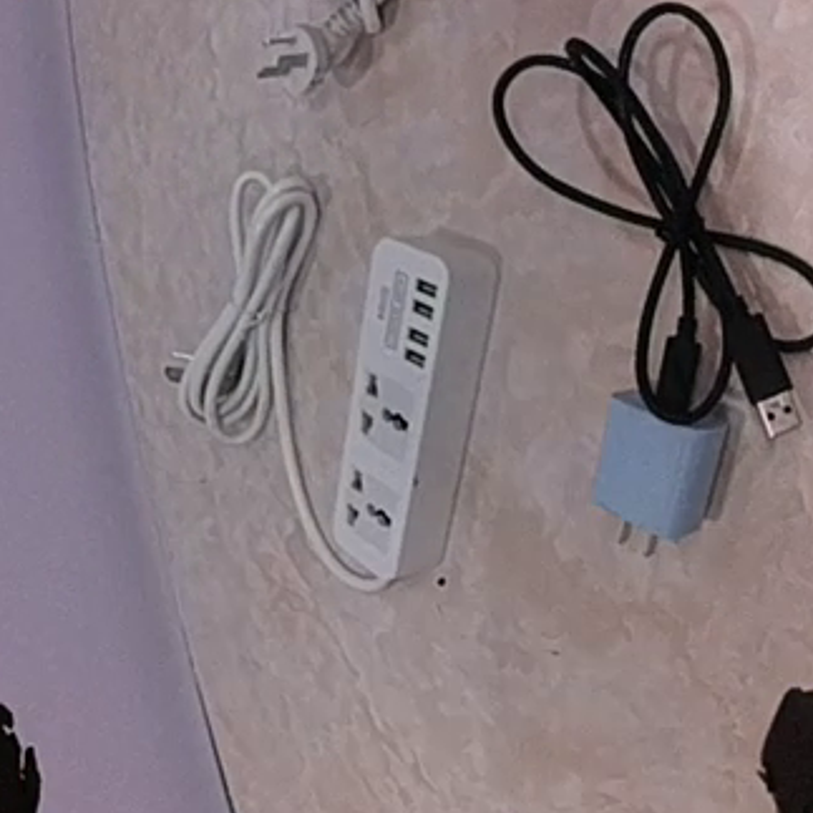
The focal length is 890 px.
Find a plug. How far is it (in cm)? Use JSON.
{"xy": [658, 469], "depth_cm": 29.5}
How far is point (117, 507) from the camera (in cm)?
68.3
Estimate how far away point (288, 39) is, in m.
0.418
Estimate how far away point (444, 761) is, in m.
0.436
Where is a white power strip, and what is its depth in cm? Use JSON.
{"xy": [434, 283], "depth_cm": 37.2}
